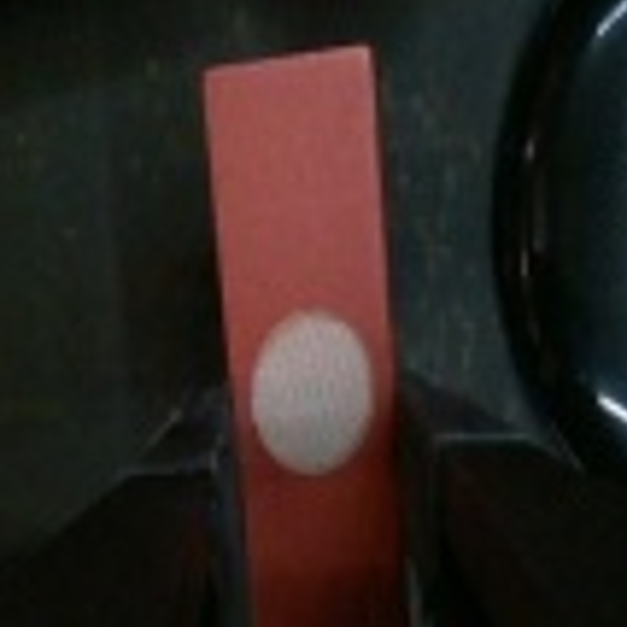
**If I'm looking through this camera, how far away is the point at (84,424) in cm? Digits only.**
19.4

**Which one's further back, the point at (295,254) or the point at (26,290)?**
point at (26,290)

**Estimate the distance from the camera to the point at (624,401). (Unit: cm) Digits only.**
19.4

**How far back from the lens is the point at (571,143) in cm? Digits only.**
18.9

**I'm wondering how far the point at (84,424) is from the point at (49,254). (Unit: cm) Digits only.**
2.8

